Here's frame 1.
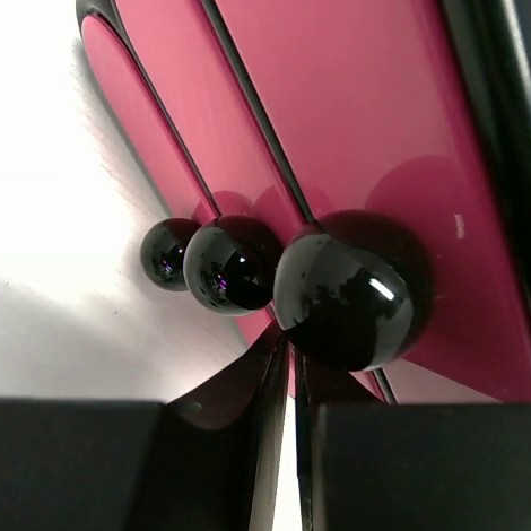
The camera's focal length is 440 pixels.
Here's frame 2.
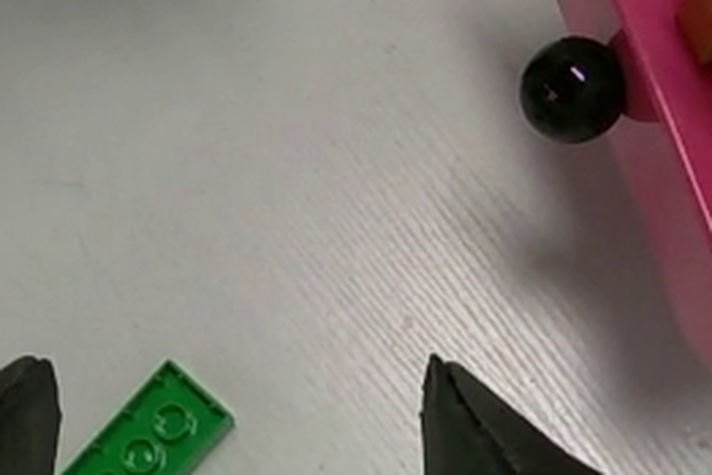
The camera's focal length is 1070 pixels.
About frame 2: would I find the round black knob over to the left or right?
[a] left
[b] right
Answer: b
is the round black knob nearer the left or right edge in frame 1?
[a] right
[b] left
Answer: a
